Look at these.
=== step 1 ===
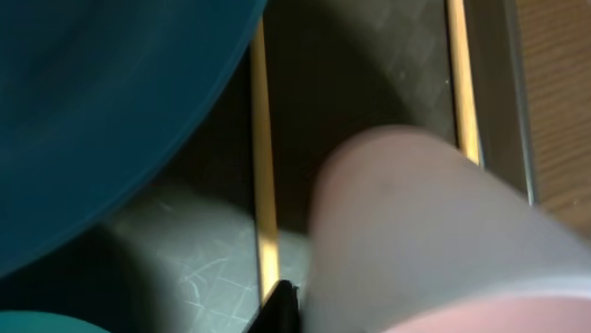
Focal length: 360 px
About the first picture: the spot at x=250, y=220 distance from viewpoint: 0.14 m.
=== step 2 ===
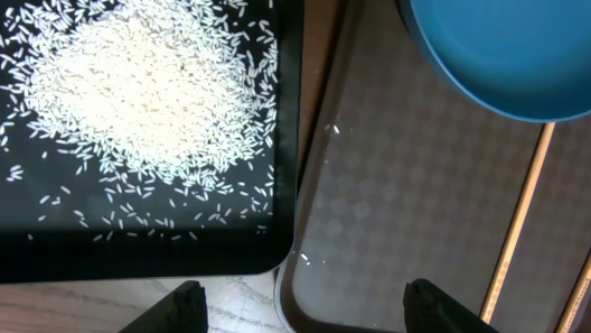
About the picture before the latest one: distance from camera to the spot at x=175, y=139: 0.08 m.
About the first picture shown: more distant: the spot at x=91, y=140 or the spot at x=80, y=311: The spot at x=80, y=311.
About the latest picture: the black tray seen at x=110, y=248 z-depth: 0.24 m.
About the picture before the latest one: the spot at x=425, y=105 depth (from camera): 0.15 m.
